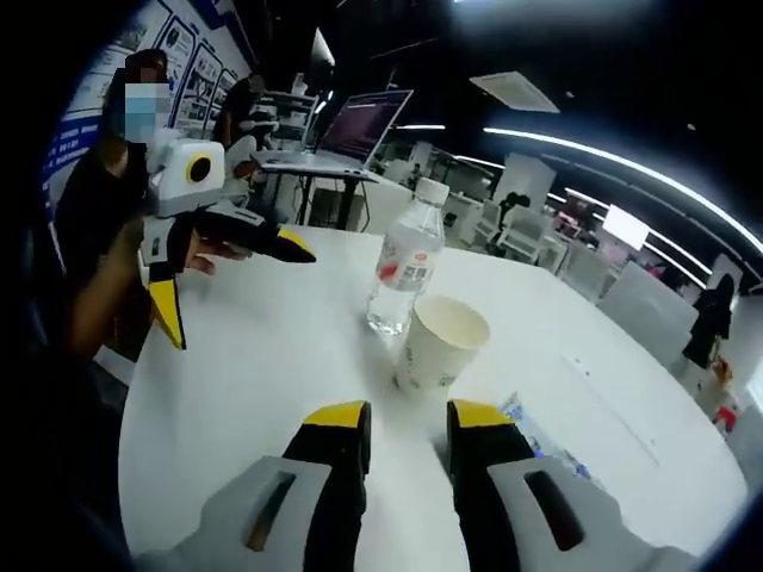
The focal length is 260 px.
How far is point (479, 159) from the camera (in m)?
4.57
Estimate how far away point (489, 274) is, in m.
0.63
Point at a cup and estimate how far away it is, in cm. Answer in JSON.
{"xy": [439, 346], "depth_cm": 18.2}
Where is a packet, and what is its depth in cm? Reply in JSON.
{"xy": [543, 435], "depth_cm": 20.1}
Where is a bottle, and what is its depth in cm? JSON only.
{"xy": [403, 268], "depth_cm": 24.7}
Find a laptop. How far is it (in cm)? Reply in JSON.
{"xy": [358, 131], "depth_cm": 57.0}
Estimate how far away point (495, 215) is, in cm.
311.5
